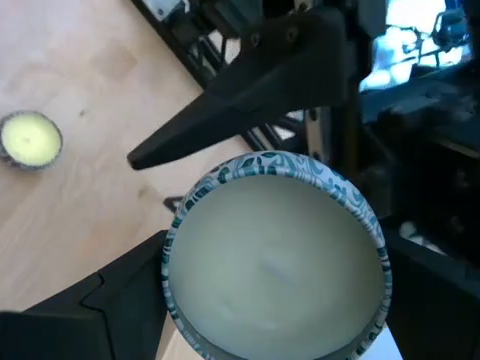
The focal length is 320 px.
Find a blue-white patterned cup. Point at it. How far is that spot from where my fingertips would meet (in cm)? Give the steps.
Where the fingertips would meet: pixel (265, 239), depth ≈ 11.0 cm
Blue-white patterned cup: pixel (236, 334), depth ≈ 9.2 cm
Ahead = object depth − fingertip depth = 9.2 − 11.0 = -1.8 cm
Right of the fingertips ≈ -1.0 cm
Down from the fingertips ≈ 2.4 cm
Total distance = √(ahead² + right² + down²) = √((-1.8)² + (-1.0)² + 2.4²) = 3.2 cm
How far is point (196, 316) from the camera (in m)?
0.091
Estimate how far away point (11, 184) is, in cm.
34.7
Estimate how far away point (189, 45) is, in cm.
53.1
